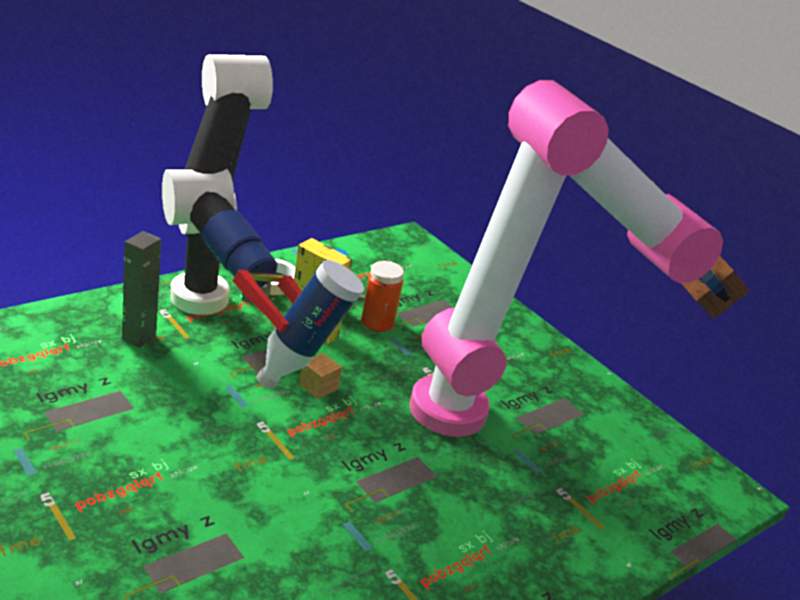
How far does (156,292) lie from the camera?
1.640 meters

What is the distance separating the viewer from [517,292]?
3.500 meters

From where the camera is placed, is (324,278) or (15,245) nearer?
(324,278)

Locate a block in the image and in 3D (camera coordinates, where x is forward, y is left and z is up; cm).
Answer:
(714, 301), at (176.4, -57.7, -0.3)

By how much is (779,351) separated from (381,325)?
2.184m

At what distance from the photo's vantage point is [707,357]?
335.6cm

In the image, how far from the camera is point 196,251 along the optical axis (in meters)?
1.721

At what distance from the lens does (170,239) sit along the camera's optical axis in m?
3.380

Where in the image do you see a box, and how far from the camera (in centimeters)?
(141, 288), 159.3 centimeters

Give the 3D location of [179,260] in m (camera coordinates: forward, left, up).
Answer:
(3.276, 0.751, 0.135)

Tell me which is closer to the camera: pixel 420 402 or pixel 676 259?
pixel 676 259

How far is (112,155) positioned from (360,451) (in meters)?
2.674

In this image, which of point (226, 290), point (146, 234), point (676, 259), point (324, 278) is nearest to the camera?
point (324, 278)

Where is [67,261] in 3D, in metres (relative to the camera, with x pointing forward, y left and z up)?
(3.150, 1.089, 0.126)

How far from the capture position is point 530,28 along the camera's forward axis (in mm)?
6489

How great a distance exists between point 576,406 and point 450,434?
10.86 inches

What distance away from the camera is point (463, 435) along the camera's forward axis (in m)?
1.608

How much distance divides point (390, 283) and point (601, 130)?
1.780 ft

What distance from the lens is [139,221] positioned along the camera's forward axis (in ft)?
11.305
